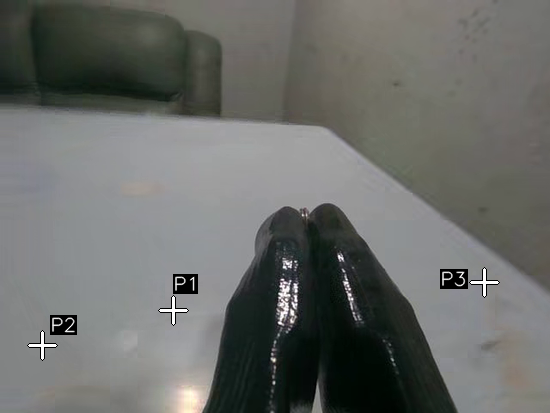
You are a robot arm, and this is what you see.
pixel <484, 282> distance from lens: 32.5 cm.
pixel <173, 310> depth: 24.4 cm.
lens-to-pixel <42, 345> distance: 20.6 cm.
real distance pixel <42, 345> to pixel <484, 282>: 35.2 cm.
